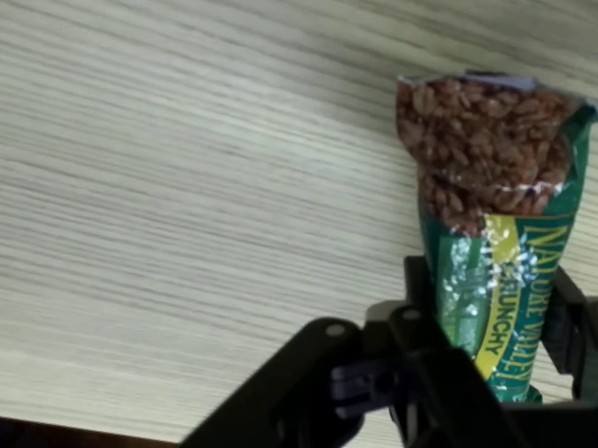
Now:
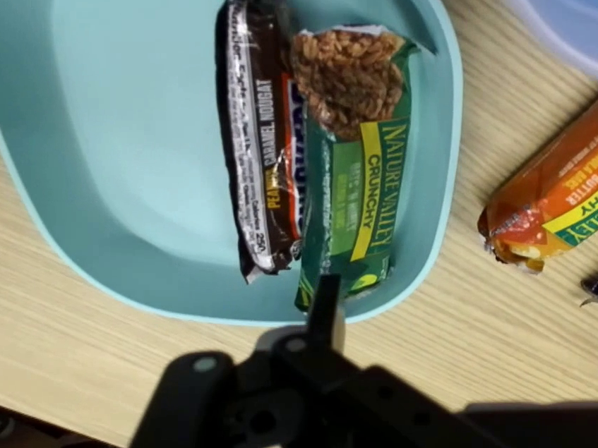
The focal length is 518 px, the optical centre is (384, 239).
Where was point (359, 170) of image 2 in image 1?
moved
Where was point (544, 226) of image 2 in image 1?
out of view
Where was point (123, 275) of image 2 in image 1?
out of view
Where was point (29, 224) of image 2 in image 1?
out of view
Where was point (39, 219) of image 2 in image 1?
out of view
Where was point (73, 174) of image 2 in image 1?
out of view
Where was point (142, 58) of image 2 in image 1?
out of view
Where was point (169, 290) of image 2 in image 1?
out of view
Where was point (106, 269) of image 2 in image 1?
out of view
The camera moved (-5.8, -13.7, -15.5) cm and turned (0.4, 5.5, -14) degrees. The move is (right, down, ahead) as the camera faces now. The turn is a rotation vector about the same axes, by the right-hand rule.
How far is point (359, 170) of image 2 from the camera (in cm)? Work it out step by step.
In image 1: it moved, so can't triangulate
Estimated depth: about 21.0 cm
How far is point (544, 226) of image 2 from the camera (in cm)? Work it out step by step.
In image 1: out of view, so can't triangulate
Estimated depth: about 22.9 cm
